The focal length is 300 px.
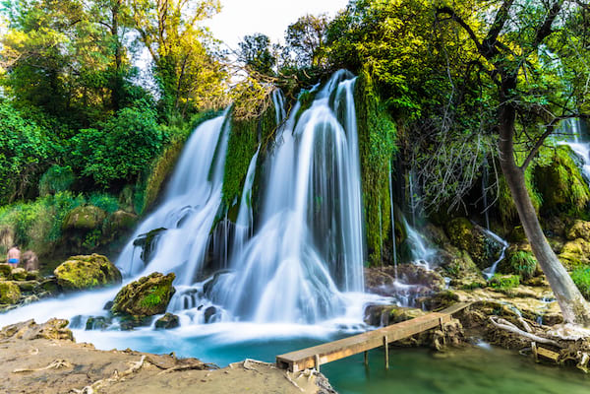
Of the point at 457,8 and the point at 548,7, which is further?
the point at 457,8

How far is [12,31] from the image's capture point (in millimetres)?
13297

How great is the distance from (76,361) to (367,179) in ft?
23.7

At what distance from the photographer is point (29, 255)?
10594mm

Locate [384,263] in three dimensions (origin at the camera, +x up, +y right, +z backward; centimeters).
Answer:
(-194, 262, -877)

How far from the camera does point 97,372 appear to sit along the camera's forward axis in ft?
10.2

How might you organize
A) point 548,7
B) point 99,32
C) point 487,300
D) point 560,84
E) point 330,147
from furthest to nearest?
point 99,32, point 330,147, point 487,300, point 560,84, point 548,7

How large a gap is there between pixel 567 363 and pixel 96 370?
5.88 m

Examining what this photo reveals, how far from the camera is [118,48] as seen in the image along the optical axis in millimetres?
15625

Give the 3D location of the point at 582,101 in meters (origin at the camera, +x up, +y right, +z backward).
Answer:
(1.47, 4.46, -4.66)

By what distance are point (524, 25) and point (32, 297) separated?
11.6 m

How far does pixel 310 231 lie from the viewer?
8492 millimetres

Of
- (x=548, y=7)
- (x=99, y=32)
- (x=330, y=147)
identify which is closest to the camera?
(x=548, y=7)

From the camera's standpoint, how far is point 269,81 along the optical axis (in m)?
10.6

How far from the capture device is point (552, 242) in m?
9.06

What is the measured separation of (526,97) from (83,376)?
21.1ft

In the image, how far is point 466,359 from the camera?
177 inches

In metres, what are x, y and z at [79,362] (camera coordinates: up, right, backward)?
(-1.87, -2.43, -3.39)

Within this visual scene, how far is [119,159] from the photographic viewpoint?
1286cm

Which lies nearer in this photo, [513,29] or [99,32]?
[513,29]

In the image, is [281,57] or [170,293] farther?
[281,57]

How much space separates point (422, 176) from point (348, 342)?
811cm

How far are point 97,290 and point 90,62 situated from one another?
38.8ft
